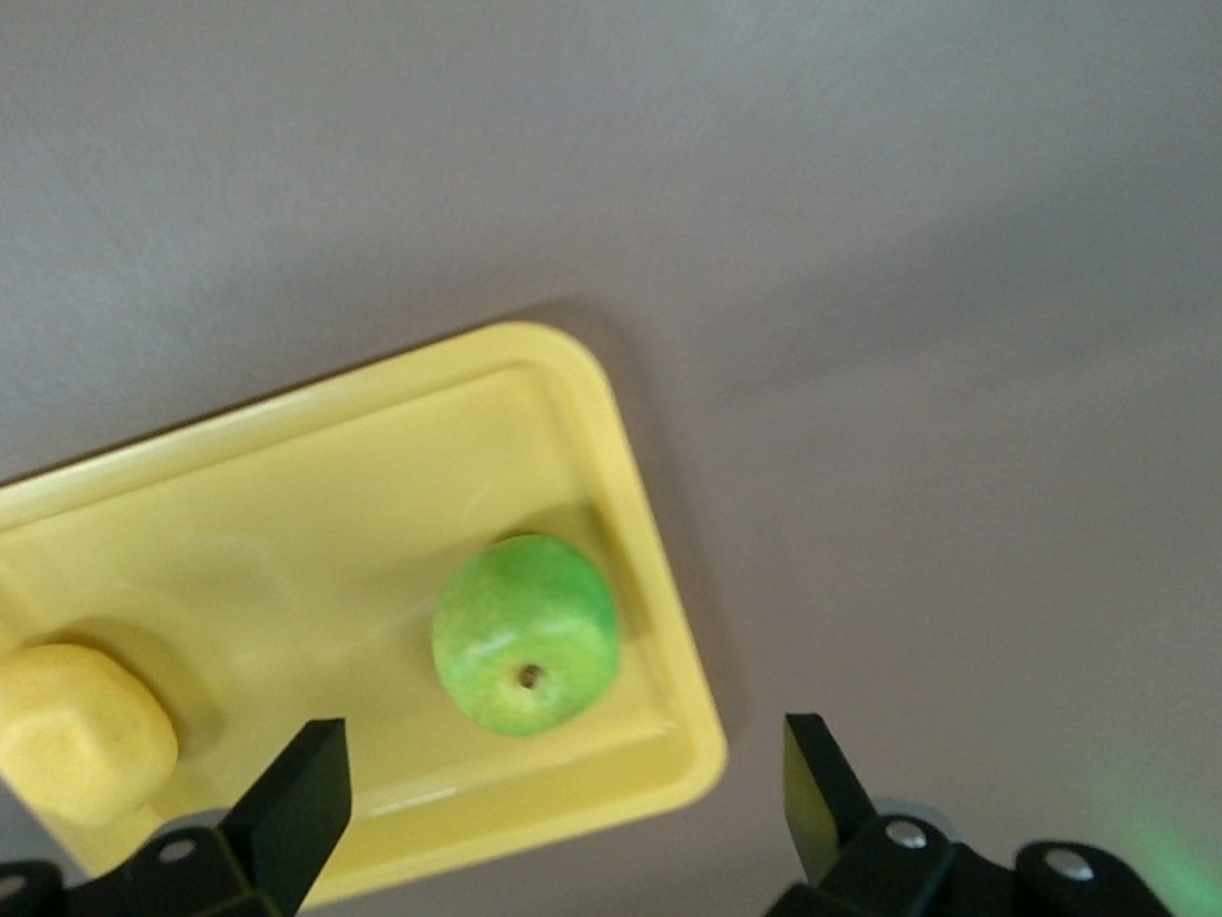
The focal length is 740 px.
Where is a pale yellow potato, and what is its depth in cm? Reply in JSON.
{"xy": [86, 736], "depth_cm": 31.4}
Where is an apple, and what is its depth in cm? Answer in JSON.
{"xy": [524, 621], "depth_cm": 28.6}
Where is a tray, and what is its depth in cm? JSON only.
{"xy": [256, 554], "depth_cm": 33.8}
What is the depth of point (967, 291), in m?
0.312
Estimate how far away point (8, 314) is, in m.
0.295
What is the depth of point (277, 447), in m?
0.318
